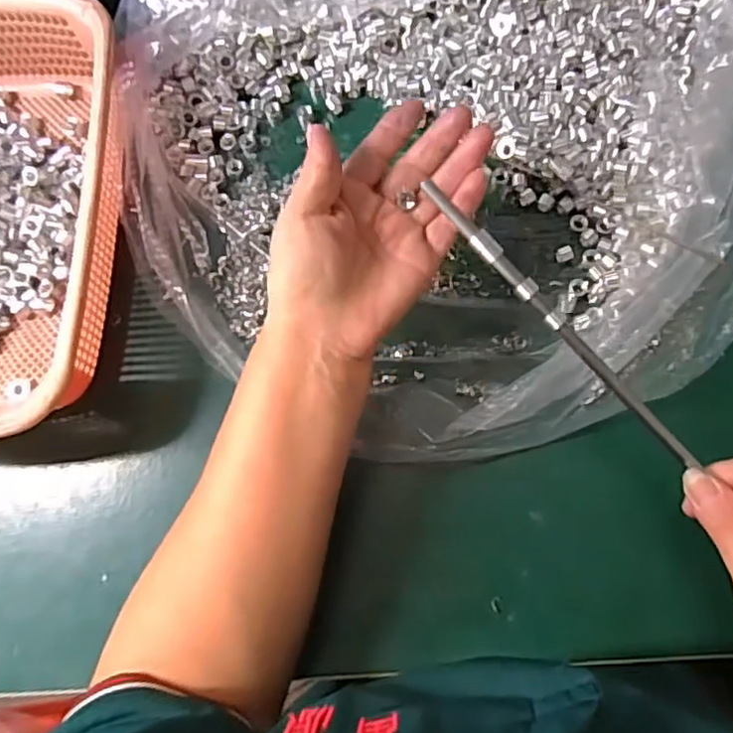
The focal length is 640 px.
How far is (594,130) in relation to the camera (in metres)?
0.423

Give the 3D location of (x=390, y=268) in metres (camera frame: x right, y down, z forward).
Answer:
(0.015, -0.055, 0.351)

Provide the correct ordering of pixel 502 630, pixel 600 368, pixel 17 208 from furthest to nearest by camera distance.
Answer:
1. pixel 17 208
2. pixel 502 630
3. pixel 600 368

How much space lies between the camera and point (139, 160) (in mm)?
439

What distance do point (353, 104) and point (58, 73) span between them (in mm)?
212

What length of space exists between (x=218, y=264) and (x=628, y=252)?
0.278 m

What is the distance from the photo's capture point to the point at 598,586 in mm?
387

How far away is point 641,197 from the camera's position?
0.408 meters

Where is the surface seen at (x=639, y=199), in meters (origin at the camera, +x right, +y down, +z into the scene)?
(0.186, -0.114, 0.408)

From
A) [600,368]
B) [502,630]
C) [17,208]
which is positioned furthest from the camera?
[17,208]

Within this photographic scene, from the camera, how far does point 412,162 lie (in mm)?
360

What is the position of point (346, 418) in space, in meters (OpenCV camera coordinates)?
(-0.009, 0.027, 0.348)

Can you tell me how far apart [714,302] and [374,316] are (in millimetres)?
229

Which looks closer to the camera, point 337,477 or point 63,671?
point 337,477

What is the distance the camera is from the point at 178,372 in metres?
0.460

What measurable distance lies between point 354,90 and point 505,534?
32.9 cm

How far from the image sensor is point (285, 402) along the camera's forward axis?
33.6 centimetres

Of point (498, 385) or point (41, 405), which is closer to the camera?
point (41, 405)

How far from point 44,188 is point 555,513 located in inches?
15.99

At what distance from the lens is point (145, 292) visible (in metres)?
0.441

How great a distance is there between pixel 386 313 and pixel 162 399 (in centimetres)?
19.3

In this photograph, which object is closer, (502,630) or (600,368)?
(600,368)

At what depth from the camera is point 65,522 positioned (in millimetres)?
431
